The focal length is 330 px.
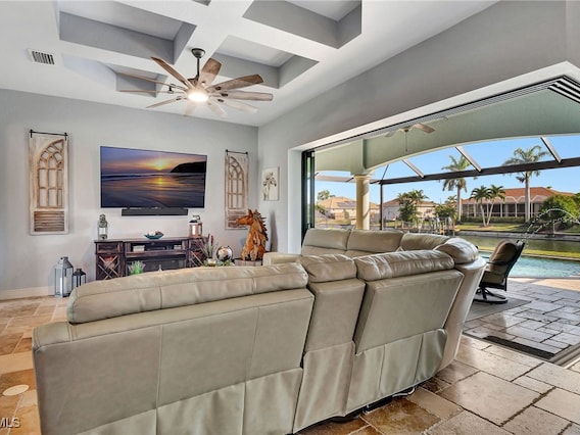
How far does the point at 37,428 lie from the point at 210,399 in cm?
118

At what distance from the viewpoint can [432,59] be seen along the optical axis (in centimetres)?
312

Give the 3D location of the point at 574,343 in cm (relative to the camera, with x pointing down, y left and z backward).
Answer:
(119, -267, -318)

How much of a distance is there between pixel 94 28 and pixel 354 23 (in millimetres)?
2589

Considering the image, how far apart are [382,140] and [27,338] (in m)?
6.17

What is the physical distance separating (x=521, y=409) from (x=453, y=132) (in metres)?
4.55

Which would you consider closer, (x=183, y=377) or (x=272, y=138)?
(x=183, y=377)

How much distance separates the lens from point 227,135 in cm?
604

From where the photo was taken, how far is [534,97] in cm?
475

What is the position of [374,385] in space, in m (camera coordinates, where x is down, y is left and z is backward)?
(1.01, -0.51, -1.99)

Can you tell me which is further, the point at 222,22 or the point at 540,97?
the point at 540,97

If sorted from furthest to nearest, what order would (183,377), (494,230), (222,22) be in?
(494,230)
(222,22)
(183,377)

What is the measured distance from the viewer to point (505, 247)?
14.7ft

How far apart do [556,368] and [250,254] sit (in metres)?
3.86

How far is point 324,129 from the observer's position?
4.54 metres

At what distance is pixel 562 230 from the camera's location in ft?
17.0

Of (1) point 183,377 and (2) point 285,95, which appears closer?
(1) point 183,377

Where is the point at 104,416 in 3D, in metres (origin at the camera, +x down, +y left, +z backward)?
(0.75, 0.70, -1.21)

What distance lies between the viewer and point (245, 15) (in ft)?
9.08

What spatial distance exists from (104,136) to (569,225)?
23.7 ft

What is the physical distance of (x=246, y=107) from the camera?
12.4 feet

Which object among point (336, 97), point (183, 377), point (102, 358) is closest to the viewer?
point (102, 358)

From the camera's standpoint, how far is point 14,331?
10.5 feet
